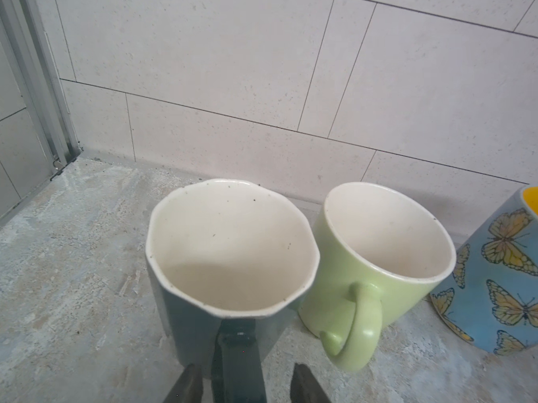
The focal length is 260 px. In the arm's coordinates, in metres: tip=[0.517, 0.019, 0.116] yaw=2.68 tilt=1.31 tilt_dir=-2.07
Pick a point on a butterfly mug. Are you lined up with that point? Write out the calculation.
Butterfly mug: at (521, 285)
Spot straight below the gripper: below the image
Offset right in the image ≈ 0.205 m
Offset up in the image ≈ 0.076 m
Image right, in the arm's axes = (cos(yaw), sin(yaw)) = (cos(2.68), sin(2.68)) = (-0.895, 0.445)
Image up, in the arm's axes = (-sin(yaw), cos(yaw)) = (-0.445, -0.895)
Move = offset right × image right + offset up × image up = 0.205 × (-0.895, 0.445) + 0.076 × (-0.445, -0.895) = (-0.217, 0.023) m
New position = tip + move = (0.517, 0.019) + (-0.217, 0.023) = (0.300, 0.042) m
Length of the move = √((-0.217)² + 0.023²) = 0.218 m
Lined up (within 0.02 m)? 0.218 ≥ 0.02, so no
